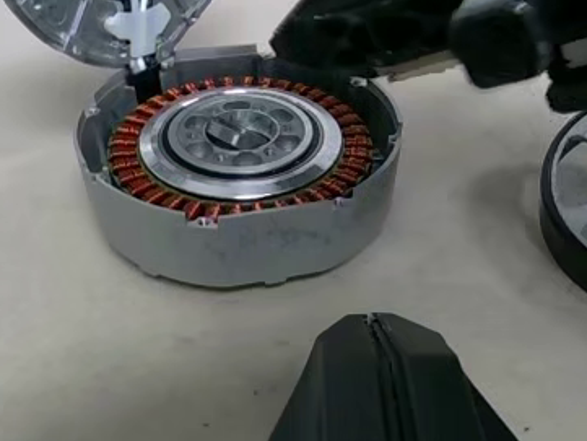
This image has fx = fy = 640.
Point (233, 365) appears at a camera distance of 15.5 cm.
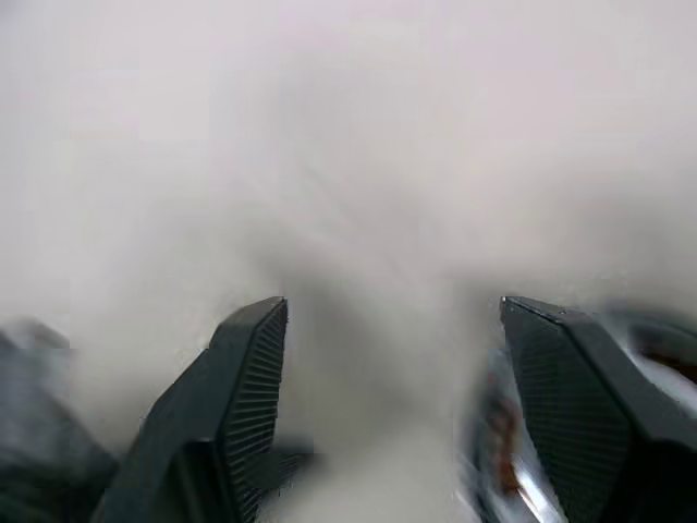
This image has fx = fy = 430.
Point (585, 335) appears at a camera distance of 7.3 cm.
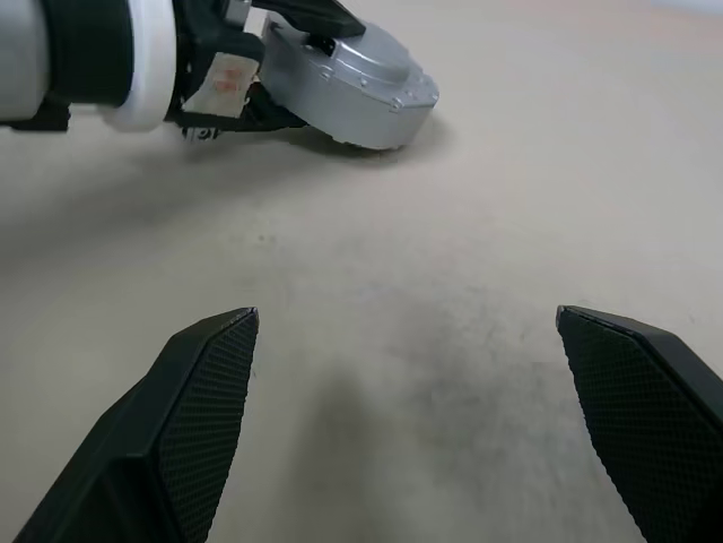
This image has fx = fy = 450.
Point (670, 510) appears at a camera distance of 6.5 cm.
